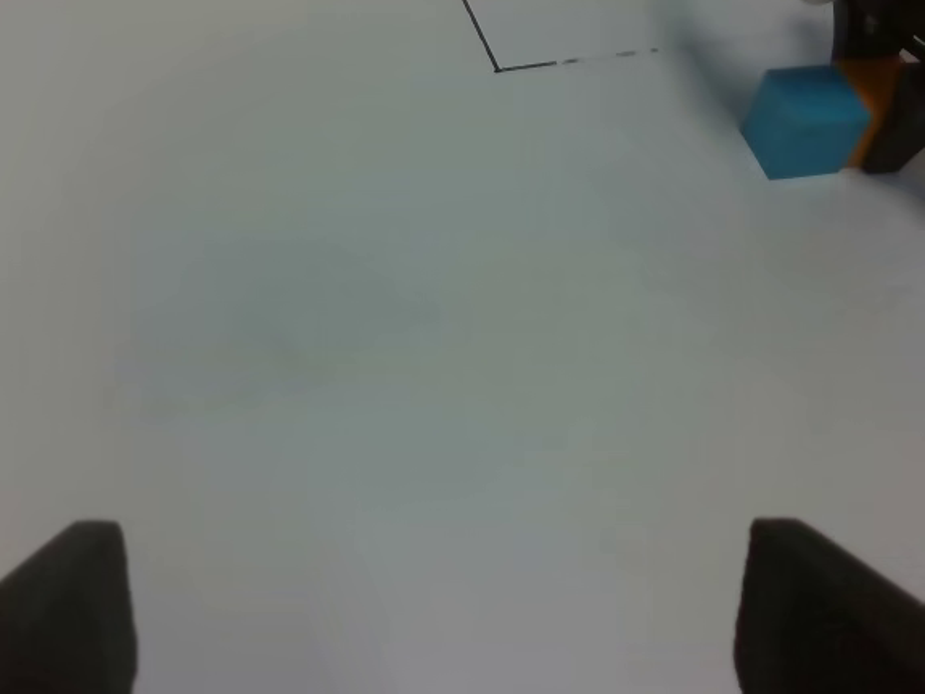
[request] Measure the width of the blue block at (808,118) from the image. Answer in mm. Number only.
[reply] 64
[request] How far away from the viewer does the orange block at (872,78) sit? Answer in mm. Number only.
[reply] 474
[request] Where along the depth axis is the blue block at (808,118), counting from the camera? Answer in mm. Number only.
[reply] 463
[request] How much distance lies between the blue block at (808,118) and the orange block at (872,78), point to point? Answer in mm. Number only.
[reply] 43
